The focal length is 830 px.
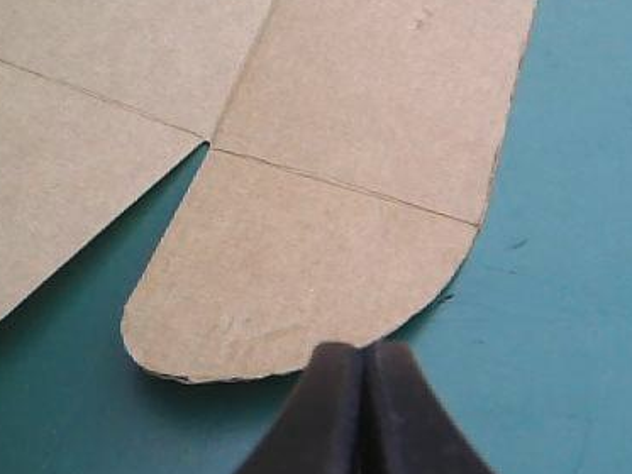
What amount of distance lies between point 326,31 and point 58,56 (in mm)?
98

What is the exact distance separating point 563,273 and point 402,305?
0.06m

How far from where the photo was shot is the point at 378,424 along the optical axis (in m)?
0.10

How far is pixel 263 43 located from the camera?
0.31 meters

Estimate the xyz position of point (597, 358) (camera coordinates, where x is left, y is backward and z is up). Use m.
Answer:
(-0.087, -0.259, -0.037)

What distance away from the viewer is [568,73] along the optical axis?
0.31 metres

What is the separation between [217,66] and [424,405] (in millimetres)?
227

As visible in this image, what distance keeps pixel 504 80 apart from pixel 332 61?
64mm

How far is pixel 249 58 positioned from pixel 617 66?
14.0 centimetres

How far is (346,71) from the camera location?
30.6 cm

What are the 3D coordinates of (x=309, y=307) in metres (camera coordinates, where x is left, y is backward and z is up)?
(0.002, -0.262, -0.022)

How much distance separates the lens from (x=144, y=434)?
245mm

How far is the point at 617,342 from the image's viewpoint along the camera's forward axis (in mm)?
261

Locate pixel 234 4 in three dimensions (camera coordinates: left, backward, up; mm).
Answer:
(31, -319, 90)

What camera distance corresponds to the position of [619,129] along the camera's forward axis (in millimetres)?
299

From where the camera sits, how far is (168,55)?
0.31m

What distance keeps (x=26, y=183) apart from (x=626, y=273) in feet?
0.65

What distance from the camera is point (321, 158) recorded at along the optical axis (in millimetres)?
288
